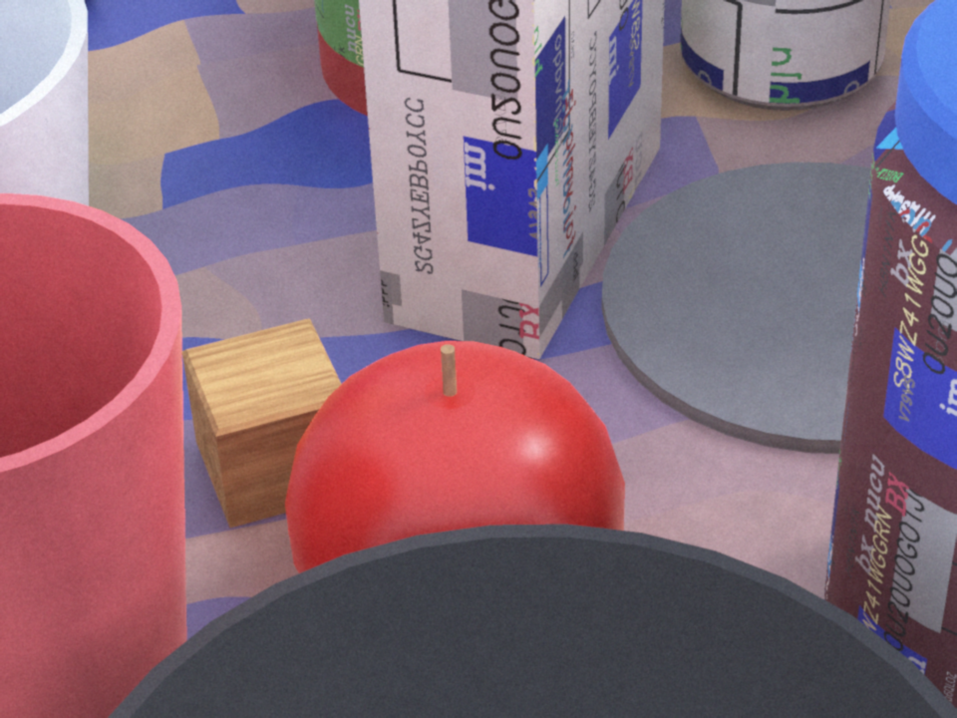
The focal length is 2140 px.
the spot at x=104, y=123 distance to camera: 554 mm.
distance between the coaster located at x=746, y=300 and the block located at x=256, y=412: 122 mm.
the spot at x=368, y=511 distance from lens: 375 mm.
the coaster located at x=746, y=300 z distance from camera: 486 mm.
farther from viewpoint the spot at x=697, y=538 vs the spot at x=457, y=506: The spot at x=697, y=538.
